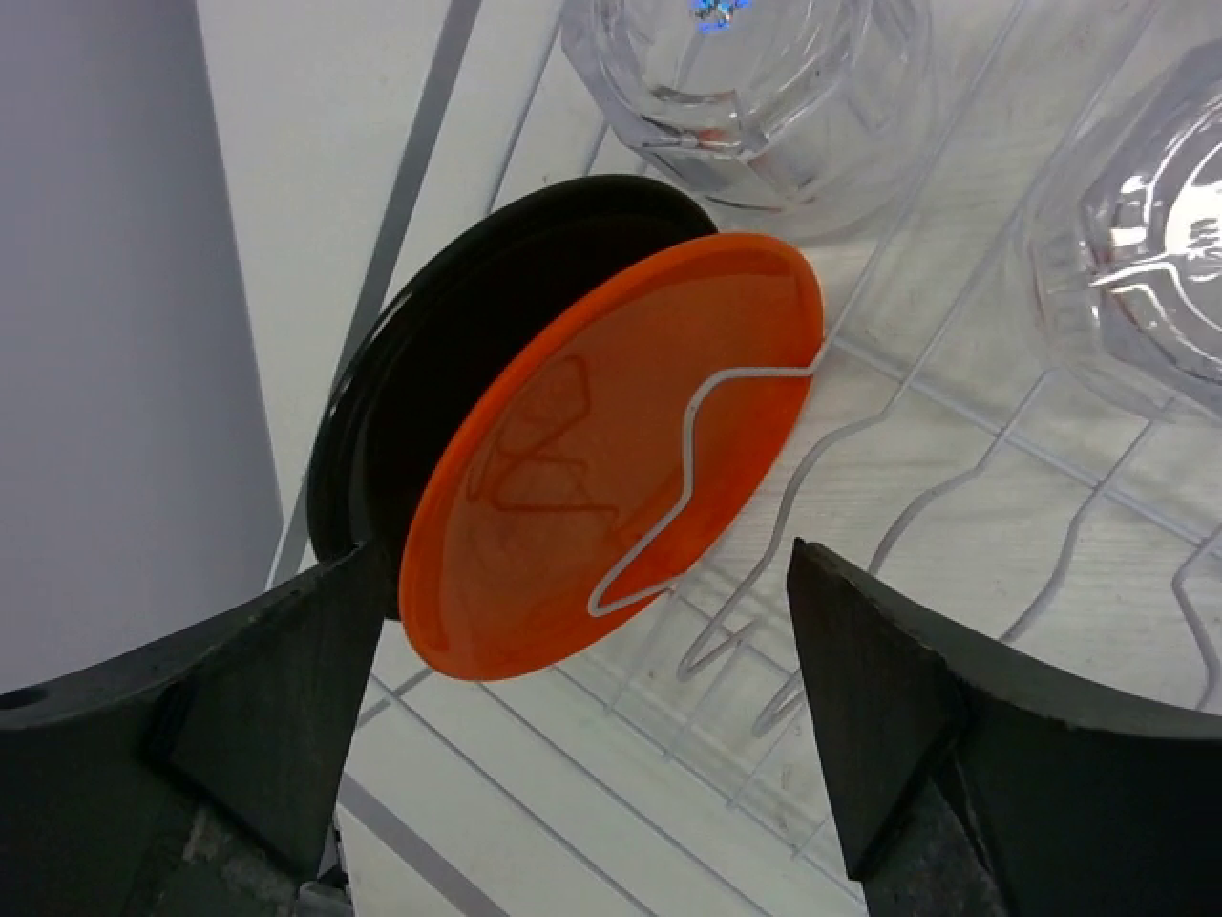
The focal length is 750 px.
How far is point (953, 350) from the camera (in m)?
0.24
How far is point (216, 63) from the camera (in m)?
0.35
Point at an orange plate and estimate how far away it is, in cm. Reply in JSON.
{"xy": [562, 467], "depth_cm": 19.1}
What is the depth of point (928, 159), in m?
0.23
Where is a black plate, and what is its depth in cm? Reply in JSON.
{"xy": [464, 316], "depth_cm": 16.7}
